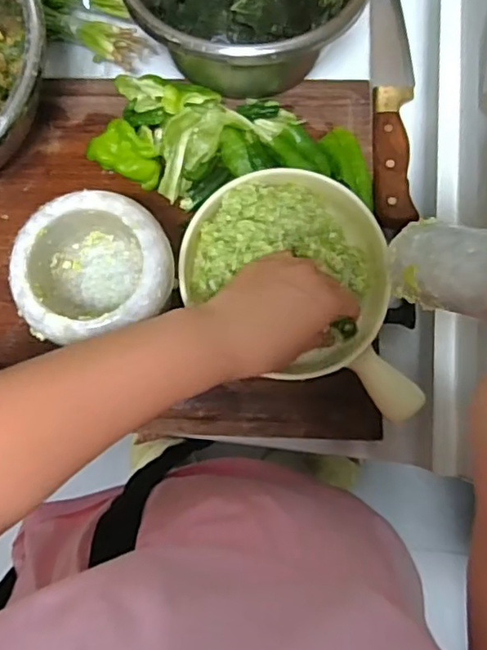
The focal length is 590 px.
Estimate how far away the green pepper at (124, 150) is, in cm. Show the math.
Edge pixels: (91, 140), (161, 175)
True size ≈ 6.5 cm
Size in pixels = √((161 − 91)² + (175 − 140)²) = 78 px
Distance from the camera = focal length × true size / size in pixels = 590 × 6.5 / 78 = 49.2 cm
